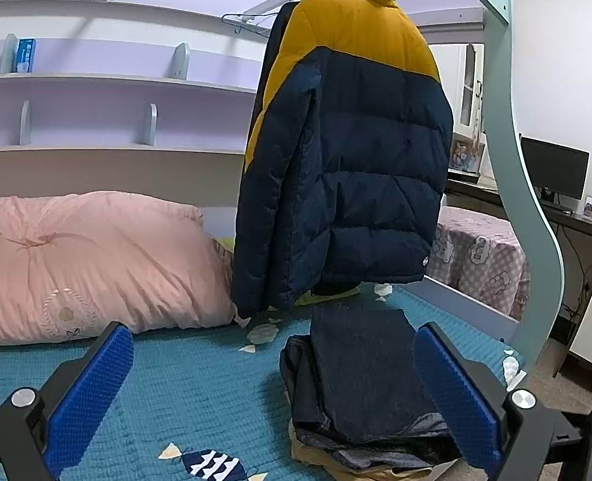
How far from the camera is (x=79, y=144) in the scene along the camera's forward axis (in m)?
0.98

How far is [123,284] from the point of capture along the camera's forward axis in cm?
67.5

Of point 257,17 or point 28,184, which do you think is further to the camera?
point 257,17

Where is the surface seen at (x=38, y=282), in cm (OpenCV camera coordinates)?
(-53.6, 9.4, 59.2)

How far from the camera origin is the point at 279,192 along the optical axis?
652 mm

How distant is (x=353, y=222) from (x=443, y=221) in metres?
0.48

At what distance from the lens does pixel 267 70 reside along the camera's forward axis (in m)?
0.73

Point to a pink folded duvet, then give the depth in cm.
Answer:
[43, 267], 61.4 cm

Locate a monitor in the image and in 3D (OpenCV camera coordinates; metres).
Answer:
(555,170), at (1.723, -0.436, 1.820)

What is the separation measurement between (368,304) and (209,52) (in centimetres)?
111.2

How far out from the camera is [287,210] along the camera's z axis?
0.67 meters

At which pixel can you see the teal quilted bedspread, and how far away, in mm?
(180,426), 529 mm

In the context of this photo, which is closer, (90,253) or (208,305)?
(90,253)

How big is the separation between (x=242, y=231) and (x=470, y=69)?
212.7 cm

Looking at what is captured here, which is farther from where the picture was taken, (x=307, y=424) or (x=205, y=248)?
(x=205, y=248)

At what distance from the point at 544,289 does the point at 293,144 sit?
77.8cm

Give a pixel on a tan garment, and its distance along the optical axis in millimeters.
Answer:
[366,478], 447 millimeters

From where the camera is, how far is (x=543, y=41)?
1827 millimetres

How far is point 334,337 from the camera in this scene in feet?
2.01

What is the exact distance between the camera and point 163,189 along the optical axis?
1.28 metres

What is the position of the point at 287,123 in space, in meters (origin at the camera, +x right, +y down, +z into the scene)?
(-0.014, -0.206, 0.599)
